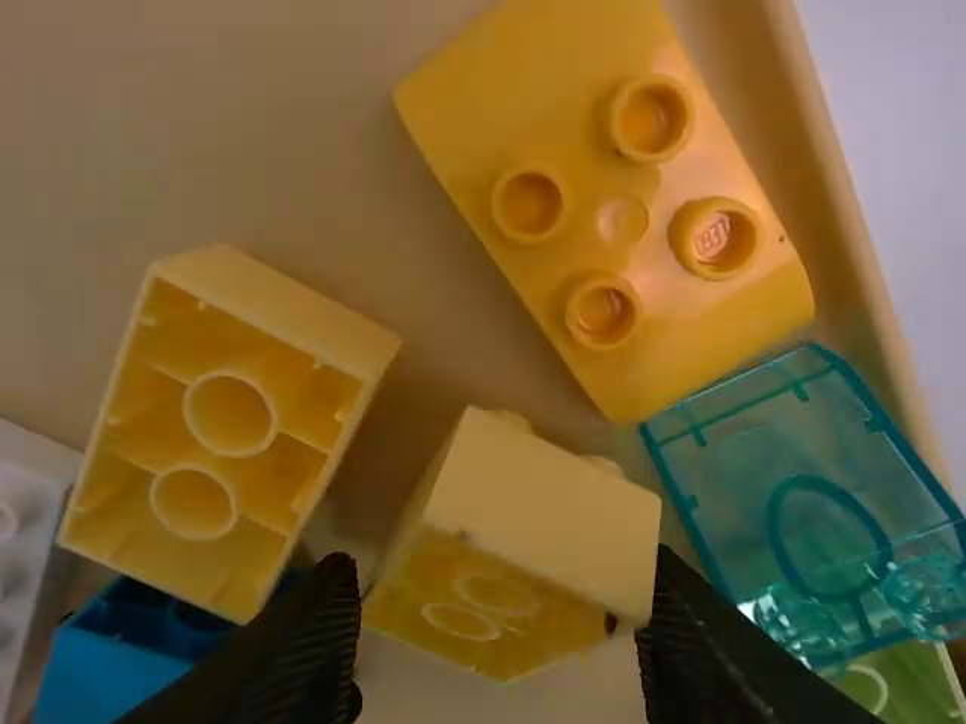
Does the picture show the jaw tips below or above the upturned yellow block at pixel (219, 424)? Below
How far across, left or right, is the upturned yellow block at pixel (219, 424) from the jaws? Left by 1.6 in
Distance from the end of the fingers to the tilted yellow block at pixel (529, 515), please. Around 0.9 in
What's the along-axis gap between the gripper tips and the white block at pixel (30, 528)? Around 0.5 in
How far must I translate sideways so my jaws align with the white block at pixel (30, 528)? Left by 3.3 in
